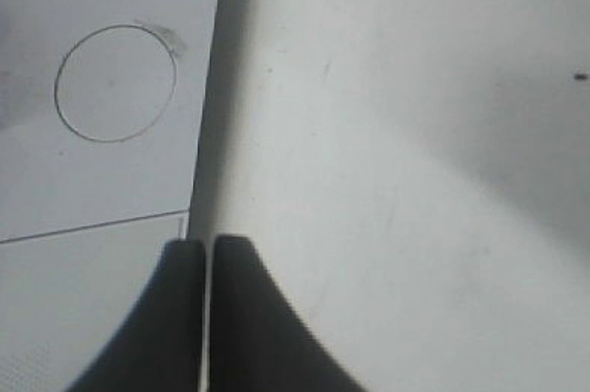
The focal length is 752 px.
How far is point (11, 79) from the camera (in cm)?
19.4
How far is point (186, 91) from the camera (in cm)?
22.0
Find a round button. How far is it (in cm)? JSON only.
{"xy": [113, 83], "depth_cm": 20.8}
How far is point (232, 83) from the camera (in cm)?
23.9
